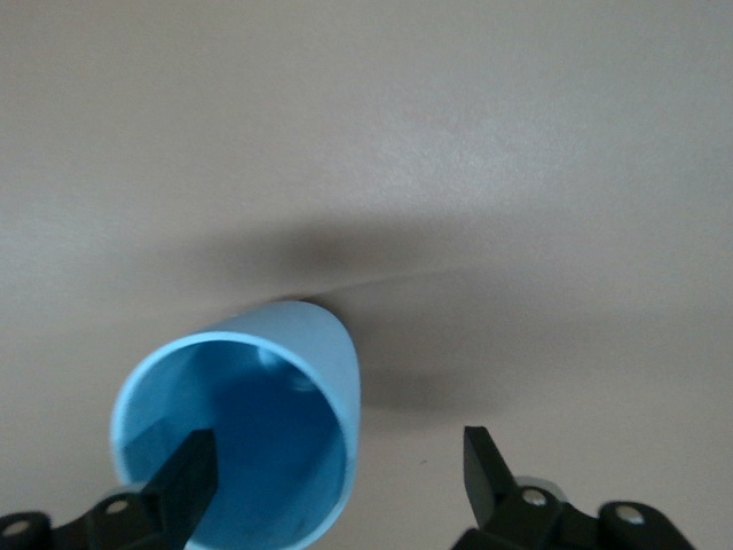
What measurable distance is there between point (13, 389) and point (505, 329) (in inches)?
11.22

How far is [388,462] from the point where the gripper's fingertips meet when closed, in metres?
0.10

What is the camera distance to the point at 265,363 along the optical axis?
0.24m

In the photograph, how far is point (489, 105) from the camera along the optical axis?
0.22 metres

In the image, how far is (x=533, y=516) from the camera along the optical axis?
0.323 feet

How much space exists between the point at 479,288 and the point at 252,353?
127mm

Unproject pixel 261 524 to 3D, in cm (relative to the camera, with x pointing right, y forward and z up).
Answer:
(-3.9, 15.9, -8.9)

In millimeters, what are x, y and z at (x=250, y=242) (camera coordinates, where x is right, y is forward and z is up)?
(-63, 236, 18)

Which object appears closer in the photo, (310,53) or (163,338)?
(310,53)

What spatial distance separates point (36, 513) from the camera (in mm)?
103

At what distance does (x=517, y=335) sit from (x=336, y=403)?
0.13m

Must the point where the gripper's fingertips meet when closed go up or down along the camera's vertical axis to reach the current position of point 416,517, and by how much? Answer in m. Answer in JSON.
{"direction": "down", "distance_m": 0.078}

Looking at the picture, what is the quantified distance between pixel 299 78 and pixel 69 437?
24.5 centimetres

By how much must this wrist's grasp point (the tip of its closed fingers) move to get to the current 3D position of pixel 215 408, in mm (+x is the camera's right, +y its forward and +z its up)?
(-60, 40, -1)

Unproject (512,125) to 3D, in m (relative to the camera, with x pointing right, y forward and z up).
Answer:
(0.071, 0.218, 0.075)

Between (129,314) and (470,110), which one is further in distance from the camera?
(129,314)

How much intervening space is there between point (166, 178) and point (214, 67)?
6.2 cm

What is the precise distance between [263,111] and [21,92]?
0.13 meters

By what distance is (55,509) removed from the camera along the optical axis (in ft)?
0.88

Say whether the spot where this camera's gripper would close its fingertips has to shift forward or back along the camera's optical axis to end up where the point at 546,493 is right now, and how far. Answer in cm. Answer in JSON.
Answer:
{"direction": "back", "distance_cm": 5.8}

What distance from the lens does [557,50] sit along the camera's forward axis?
0.21m

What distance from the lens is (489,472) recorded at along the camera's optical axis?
0.390ft

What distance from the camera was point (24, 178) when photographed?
0.24m

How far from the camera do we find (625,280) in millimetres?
225
